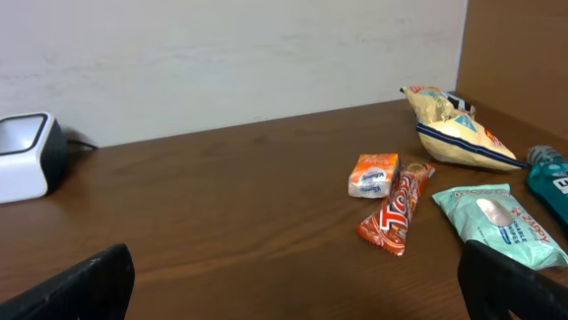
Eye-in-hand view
Which is nearer in depth, pixel (15, 312) or pixel (414, 235)?
Pixel (15, 312) is nearer the lens.
What is the depth value of pixel (6, 70)? A rough figure will do.
Its depth is about 497 millimeters.
What distance is pixel (469, 165) from the camera at? A rough figure will do.
Pixel (469, 165) sits about 438 millimeters away.
How far from the camera would you say pixel (18, 232) is? A rough figure will do.
The camera is 390 millimeters from pixel (18, 232).
Give me the range from the camera to pixel (500, 187). A rough figure will do.
Maybe 360 millimeters.
how far away is pixel (512, 134) from the camera in this shot
A rough figure will do.
Maybe 513 millimeters.
